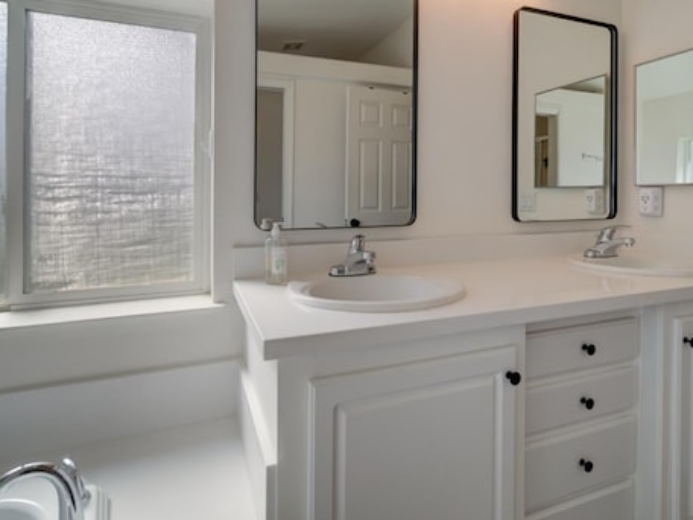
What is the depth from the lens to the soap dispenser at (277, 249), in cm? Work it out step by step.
Edges: (276, 221), (277, 285)
Actual span parallel to the image plane: about 19.5 cm
Span in pixels = sqrt((277 - 276)^2 + (285 - 221)^2) = 64 px
Focal length: about 420 px
Depth = focal length * actual span / span in pixels = 420 * 19.5 / 64 = 128.0 cm
